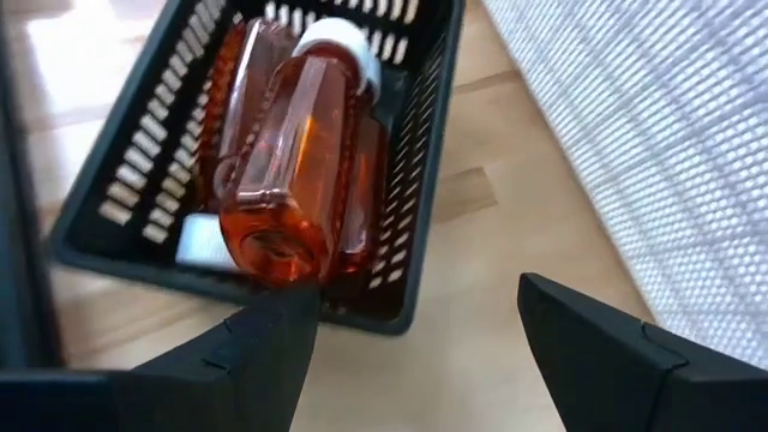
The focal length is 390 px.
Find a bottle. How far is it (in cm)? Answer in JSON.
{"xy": [283, 203], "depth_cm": 11.2}
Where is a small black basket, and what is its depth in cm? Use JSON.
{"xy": [129, 199], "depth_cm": 13.0}
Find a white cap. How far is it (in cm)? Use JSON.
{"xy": [331, 30], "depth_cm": 15.0}
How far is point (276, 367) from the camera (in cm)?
7.4
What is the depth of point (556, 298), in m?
0.087
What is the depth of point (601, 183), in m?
0.193
